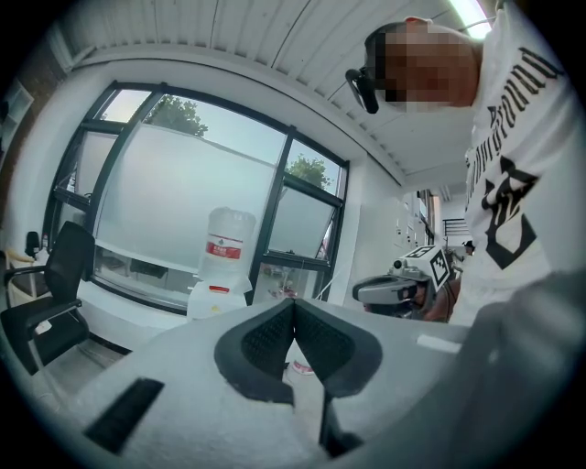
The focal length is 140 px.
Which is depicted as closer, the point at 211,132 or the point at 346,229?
the point at 211,132

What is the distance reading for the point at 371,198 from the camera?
1624 millimetres

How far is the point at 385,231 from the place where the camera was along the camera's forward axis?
1.188 metres

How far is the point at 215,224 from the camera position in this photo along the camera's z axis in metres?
0.672

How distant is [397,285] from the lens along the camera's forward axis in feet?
0.603

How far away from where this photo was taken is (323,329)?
0.066 m

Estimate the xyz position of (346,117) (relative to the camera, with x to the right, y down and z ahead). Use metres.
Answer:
(0.670, -1.412, 1.359)

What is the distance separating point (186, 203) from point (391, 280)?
4.721 feet

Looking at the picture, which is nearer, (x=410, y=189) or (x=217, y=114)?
(x=217, y=114)

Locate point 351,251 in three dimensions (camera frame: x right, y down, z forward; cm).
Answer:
(65.3, 22.0, 146.0)

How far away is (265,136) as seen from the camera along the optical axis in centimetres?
138.2

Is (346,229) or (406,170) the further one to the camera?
(406,170)

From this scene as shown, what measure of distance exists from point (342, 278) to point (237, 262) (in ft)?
3.915

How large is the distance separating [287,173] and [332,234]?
91.3 centimetres

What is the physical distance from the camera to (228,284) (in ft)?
2.240

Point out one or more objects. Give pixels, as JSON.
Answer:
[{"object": "water jug", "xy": [227, 241]}]

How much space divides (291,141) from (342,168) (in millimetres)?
893

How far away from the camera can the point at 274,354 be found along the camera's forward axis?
7.0cm
